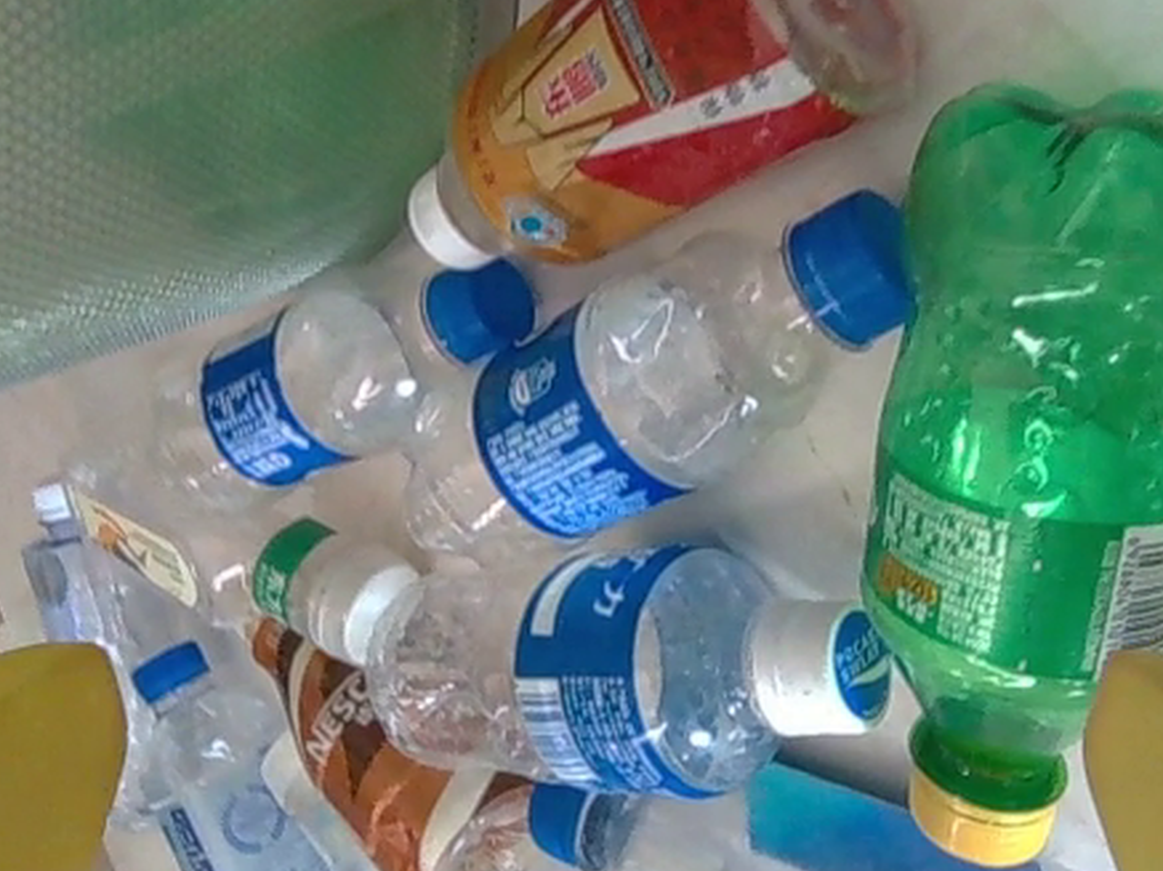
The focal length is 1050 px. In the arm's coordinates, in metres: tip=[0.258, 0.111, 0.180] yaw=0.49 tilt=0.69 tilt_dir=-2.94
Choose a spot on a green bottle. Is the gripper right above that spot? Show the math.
Green bottle: at (1089, 243)
Going straight down, the gripper lands at: (1015, 376)
Error right in the picture ~ 0.008 m
Error up in the picture ~ 0.024 m
Picture right, in the arm's axes = (cos(yaw), sin(yaw)) = (cos(0.49), sin(0.49)) = (0.882, 0.471)
Picture up, in the arm's axes = (-sin(yaw), cos(yaw)) = (-0.471, 0.882)
Move = error right * picture right + error up * picture up = 0.008 * (0.882, 0.471) + 0.024 * (-0.471, 0.882) = (-0.004, 0.025) m
Goal = tip + move = (0.258, 0.111) + (-0.004, 0.025) = (0.254, 0.136) m
Length of the move = sqrt((-0.004)**2 + 0.025**2) = 0.025 m
Lined up (within 0.02 m)? 0.025 >= 0.02, so no
